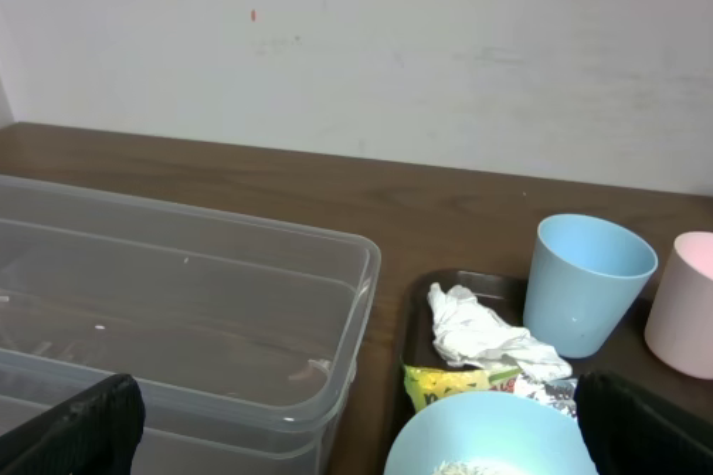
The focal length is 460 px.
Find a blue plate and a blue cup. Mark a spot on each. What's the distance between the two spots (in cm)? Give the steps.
Blue plate: pixel (479, 424), depth ≈ 23.8 cm
Blue cup: pixel (587, 305), depth ≈ 29.2 cm
Difference across the image ≈ 9.8 cm
Depth difference = 29.2 − 23.8 = 5.4 cm
Distance = √(difference across the image² + depth difference²) = √(9.8² + 5.4²) = 11.2 cm
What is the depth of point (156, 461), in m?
0.210
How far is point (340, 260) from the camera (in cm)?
27.2
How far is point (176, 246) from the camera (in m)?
0.293
